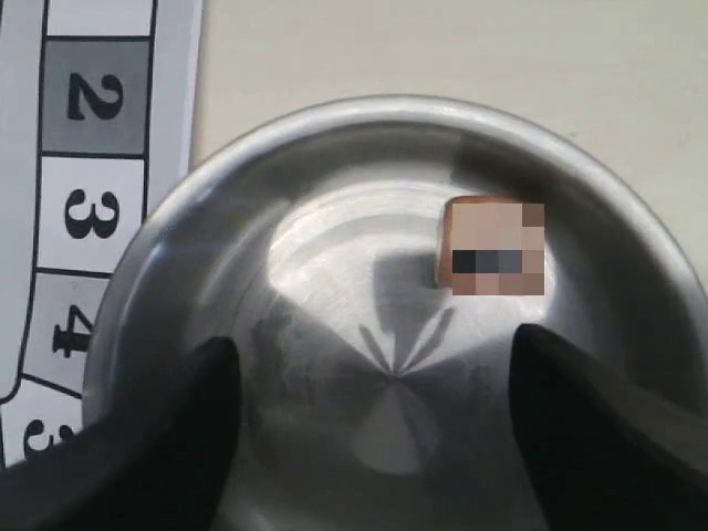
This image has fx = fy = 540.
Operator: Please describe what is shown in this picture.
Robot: A round, shiny metal bowl holding a small, partly pixelated brownish block rests on a pale surface beside a strip of numbered squares, with two dark, blurred gripper fingers in the foreground.
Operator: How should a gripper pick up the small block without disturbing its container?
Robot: It should descend from above, close gently on opposite sides of the block, and lift straight up without touching the metal wall.
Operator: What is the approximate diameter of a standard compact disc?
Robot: Approximately 12 centimetres.
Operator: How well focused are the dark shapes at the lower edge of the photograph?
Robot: They are noticeably blurred.
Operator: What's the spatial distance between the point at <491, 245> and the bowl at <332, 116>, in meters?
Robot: 0.060m
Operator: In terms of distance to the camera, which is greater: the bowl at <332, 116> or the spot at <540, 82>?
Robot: the spot at <540, 82>
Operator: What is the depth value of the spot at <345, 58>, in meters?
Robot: 0.201m
